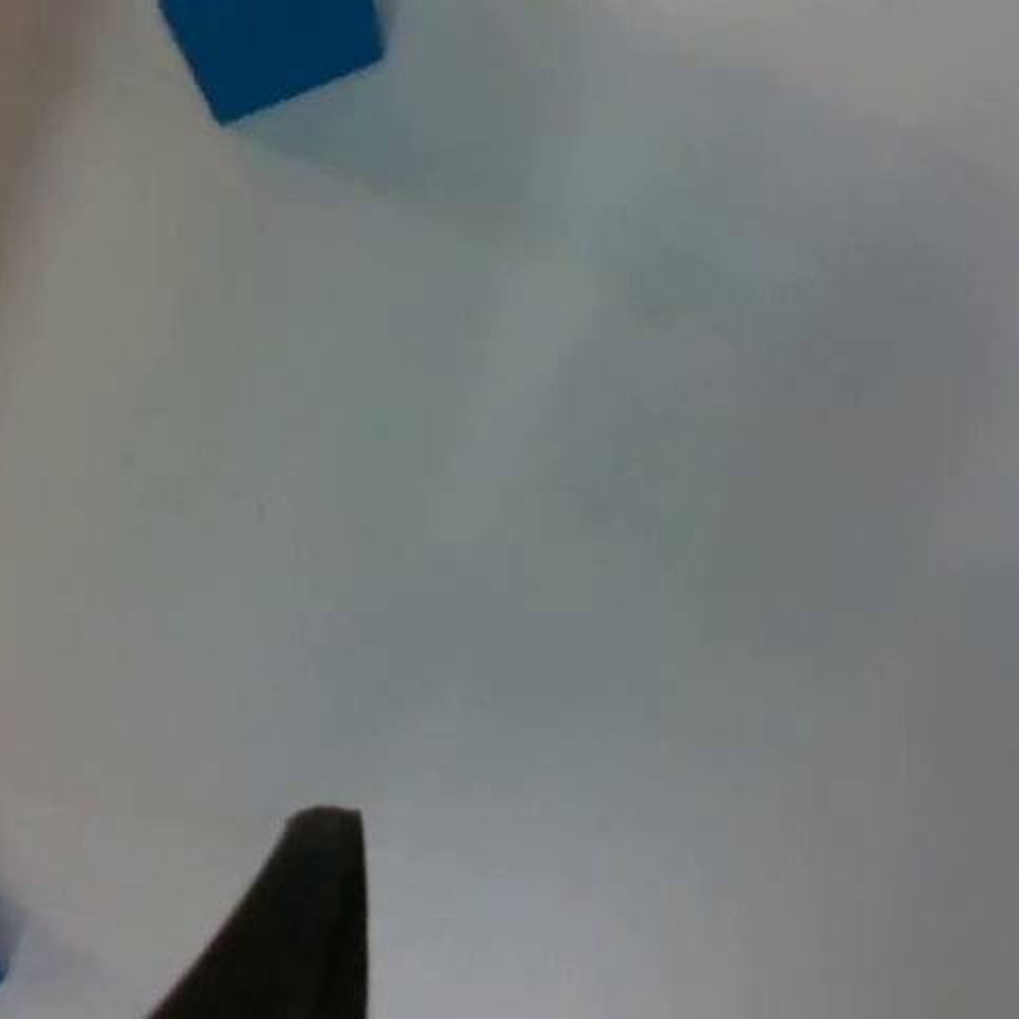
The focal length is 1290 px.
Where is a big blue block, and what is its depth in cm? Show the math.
Position in the image: (255, 54)
Edges: (187, 61), (376, 61)
Span in the image = 376 - 187 = 189 px
Actual span ~ 5.0 cm
Distance from the camera = focal length * actual span / span in the image = 1290 * 5.0 / 189 = 34.1 cm
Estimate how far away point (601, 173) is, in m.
0.337
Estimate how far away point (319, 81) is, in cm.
34.6
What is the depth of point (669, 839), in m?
0.298
